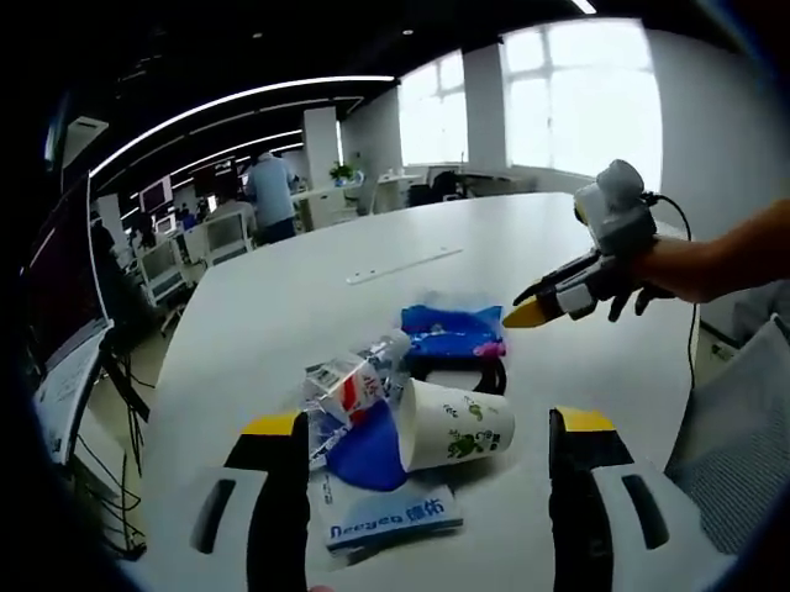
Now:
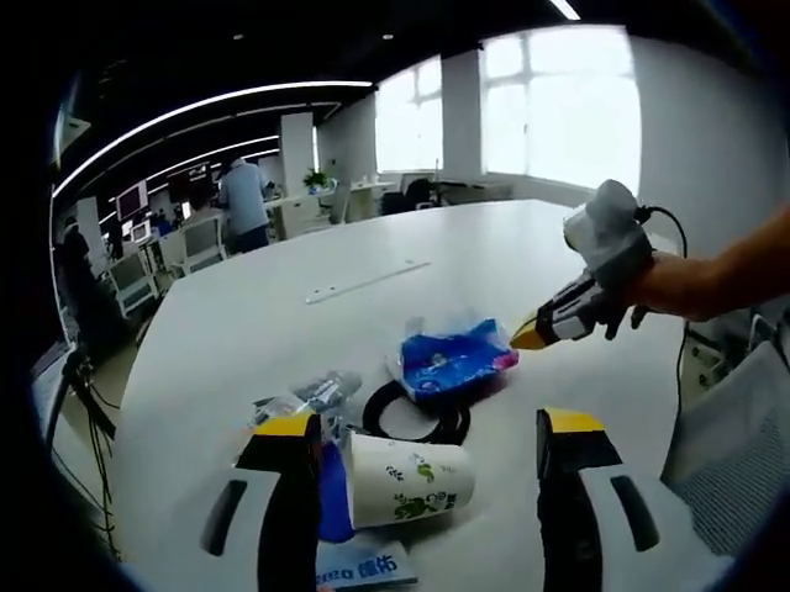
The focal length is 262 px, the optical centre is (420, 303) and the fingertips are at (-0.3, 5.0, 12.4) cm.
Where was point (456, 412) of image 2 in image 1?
[494, 374]
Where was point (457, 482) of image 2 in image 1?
[501, 423]
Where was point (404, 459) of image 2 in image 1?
[458, 400]
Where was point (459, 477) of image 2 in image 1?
[503, 418]
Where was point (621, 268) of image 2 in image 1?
[627, 239]
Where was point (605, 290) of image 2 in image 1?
[612, 258]
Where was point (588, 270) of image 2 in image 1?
[595, 246]
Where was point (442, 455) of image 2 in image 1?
[488, 400]
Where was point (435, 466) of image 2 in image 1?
[483, 407]
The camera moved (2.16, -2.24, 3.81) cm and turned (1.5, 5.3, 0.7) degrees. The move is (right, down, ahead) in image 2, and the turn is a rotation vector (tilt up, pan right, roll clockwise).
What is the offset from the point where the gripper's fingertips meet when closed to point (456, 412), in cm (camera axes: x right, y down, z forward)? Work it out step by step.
Match in image 1: (494, 374)
Lens distortion: too large to triangulate
Depth ≈ 24.4 cm
Right of the camera ≈ 3.6 cm
Down from the camera ≈ 10.9 cm
From the fingertips = (right, down, depth) - fingertips = (3.6, 10.9, 24.4) - (-0.3, 5.0, 12.4) = (3.9, 5.9, 12.0) cm
Between the fingers? no
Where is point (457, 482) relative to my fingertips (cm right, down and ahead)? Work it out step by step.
Match in image 1: (501, 423)
Lens distortion: too large to triangulate
Depth ≈ 14.2 cm
Right of the camera ≈ 2.4 cm
Down from the camera ≈ 11.8 cm
From the fingertips = (right, down, depth) - fingertips = (2.4, 11.8, 14.2) - (-0.3, 5.0, 12.4) = (2.7, 6.8, 1.8) cm
Between the fingers? no
